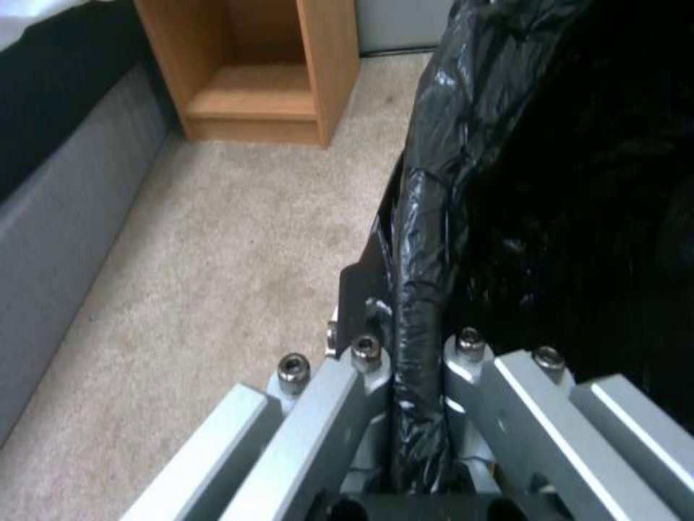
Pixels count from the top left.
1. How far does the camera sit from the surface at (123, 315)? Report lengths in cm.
63.5 cm
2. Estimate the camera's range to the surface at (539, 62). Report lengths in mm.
115 mm
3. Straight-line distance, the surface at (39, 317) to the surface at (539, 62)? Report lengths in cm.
74.0 cm
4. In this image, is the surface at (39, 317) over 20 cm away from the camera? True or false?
true
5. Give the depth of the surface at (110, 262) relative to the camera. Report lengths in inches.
28.3 in
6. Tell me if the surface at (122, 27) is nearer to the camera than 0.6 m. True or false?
false
